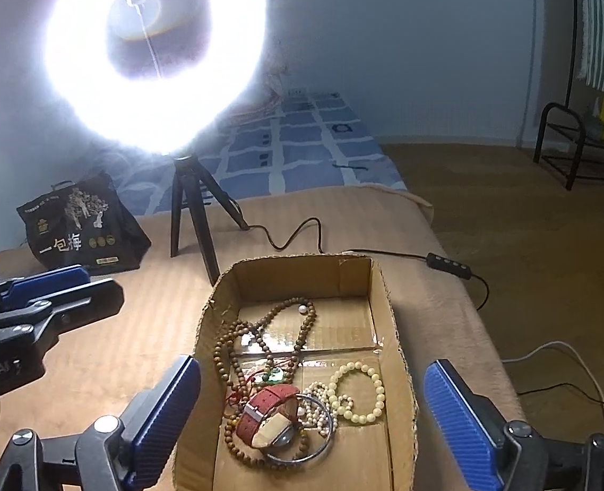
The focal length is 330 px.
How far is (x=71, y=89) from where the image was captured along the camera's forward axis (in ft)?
0.99

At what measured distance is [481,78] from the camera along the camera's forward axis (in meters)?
1.45

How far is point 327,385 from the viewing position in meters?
0.30

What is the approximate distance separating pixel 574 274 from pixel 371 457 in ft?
3.33

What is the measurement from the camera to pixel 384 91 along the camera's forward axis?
153.0 centimetres

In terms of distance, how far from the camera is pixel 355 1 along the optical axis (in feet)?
4.07

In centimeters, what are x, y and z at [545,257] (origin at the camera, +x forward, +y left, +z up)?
(88.2, -82.2, -2.5)

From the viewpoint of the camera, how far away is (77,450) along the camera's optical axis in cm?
5.5

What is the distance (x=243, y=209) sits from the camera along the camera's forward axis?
0.59 metres

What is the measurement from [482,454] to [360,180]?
0.63m

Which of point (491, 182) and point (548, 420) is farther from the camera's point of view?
point (491, 182)

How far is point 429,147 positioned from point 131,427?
6.055 ft

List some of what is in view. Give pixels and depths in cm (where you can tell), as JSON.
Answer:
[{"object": "red-strapped watch", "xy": [262, 413], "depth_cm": 22.0}, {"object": "cream bead bracelet", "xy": [360, 390]}, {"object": "tan blanket", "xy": [105, 356], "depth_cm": 34.7}, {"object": "long wooden bead necklace", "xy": [301, 319]}, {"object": "metal bangle", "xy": [307, 453]}, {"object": "cardboard box", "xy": [391, 319], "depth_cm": 28.4}]

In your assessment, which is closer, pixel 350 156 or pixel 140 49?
pixel 140 49

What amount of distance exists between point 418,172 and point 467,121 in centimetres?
61.1

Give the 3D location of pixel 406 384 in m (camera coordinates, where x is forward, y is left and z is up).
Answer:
(0.231, -0.082, -0.108)

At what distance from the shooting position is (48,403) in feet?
0.94

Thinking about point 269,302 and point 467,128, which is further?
point 467,128
